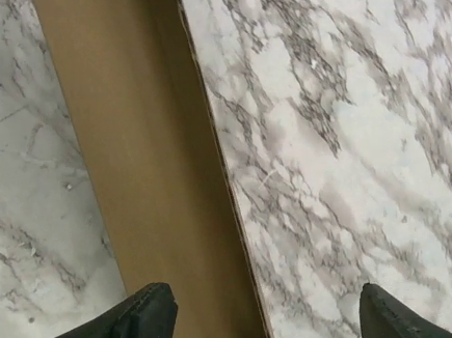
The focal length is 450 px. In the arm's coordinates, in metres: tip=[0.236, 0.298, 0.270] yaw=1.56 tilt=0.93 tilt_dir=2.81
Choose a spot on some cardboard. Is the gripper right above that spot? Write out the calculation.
Cardboard: pixel (114, 24)
Spot straight below the gripper: (212, 274)
Error right in the picture ~ -0.043 m
Error up in the picture ~ 0.113 m
Picture right, in the arm's axes = (cos(yaw), sin(yaw)) = (cos(1.56), sin(1.56)) = (0.011, 1.000)
Picture up, in the arm's axes = (-sin(yaw), cos(yaw)) = (-1.000, 0.011)
Move = error right * picture right + error up * picture up = -0.043 * (0.011, 1.000) + 0.113 * (-1.000, 0.011) = (-0.113, -0.042) m
Target = tip + move = (0.236, 0.298) + (-0.113, -0.042) = (0.123, 0.256) m
Length of the move = sqrt((-0.113)**2 + (-0.042)**2) = 0.121 m
Lined up (within 0.02 m)? 0.121 >= 0.02, so no
